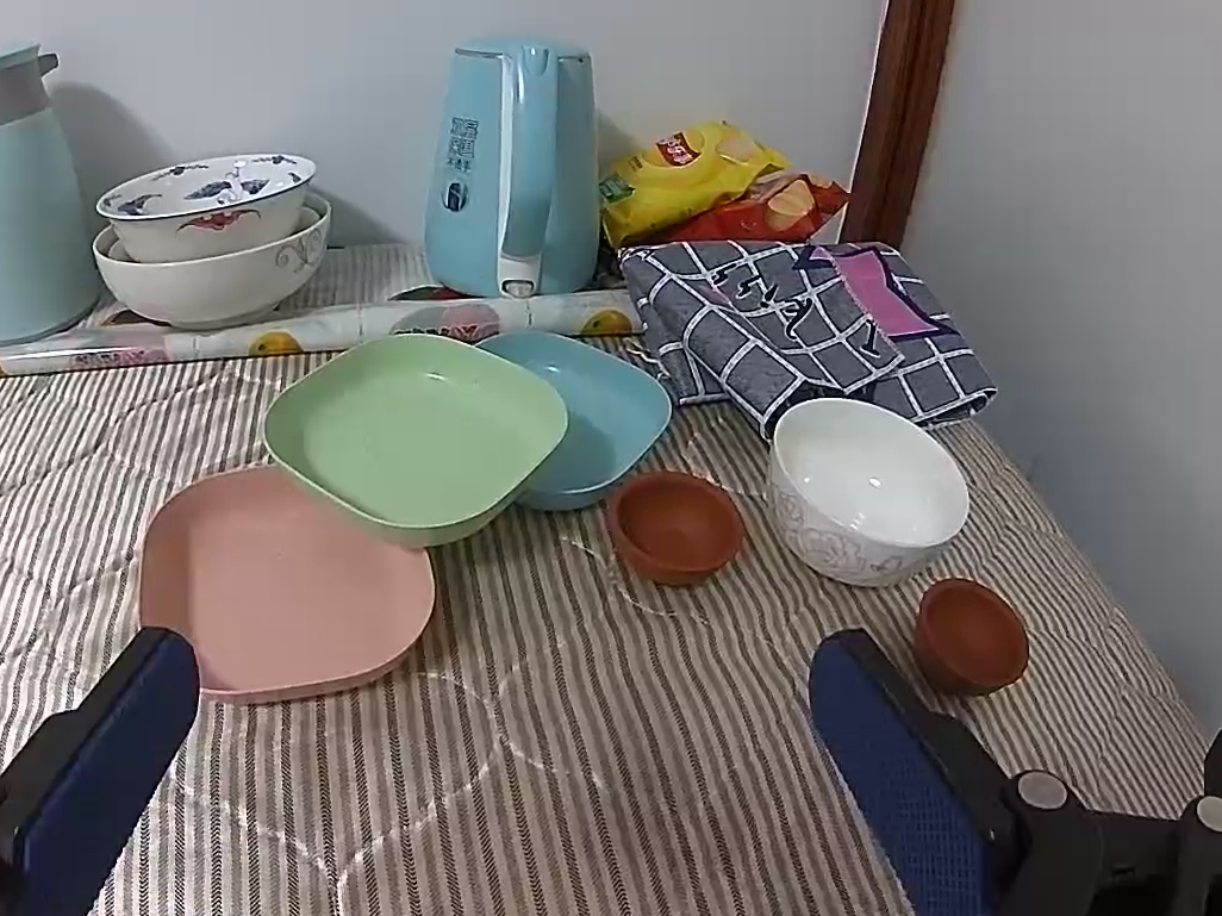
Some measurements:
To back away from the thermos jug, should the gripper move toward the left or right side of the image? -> right
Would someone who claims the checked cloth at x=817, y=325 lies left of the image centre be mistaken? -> yes
